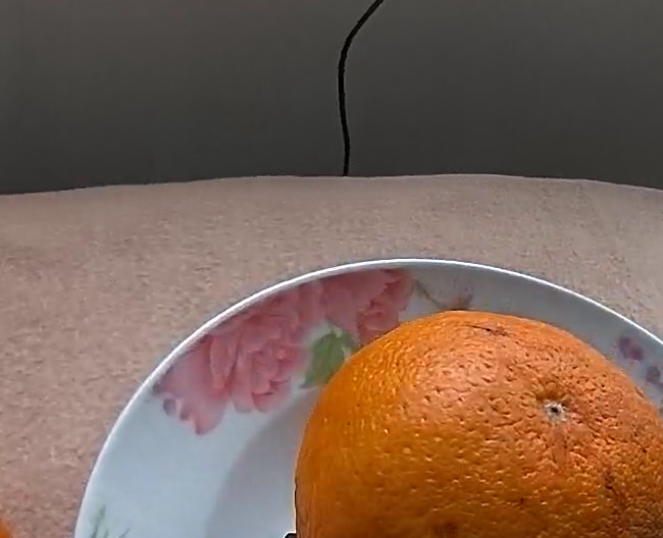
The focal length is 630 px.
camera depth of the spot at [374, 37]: 35.2 cm.
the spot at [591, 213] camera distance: 26.8 cm.
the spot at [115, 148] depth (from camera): 36.5 cm.
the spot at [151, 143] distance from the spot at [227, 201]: 16.1 cm.
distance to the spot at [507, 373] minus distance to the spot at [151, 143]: -27.8 cm.
